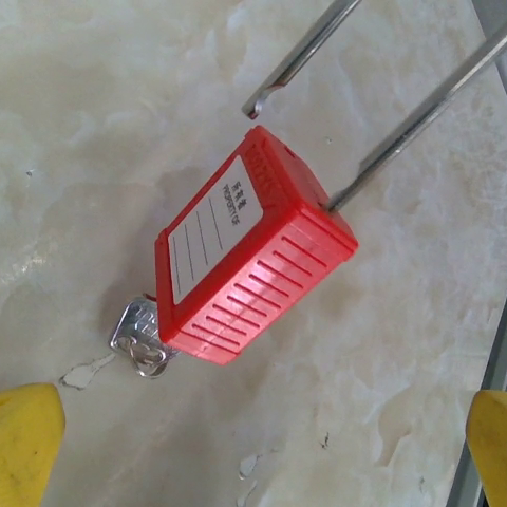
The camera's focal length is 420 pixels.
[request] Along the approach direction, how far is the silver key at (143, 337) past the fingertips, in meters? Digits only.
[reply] 0.035
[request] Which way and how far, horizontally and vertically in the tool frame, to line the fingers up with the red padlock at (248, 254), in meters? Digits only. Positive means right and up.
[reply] [-0.004, 0.035]
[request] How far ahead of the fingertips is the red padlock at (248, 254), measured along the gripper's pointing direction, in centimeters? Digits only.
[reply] 0.7
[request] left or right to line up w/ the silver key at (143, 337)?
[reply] left
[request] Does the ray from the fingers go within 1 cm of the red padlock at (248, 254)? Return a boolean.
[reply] False
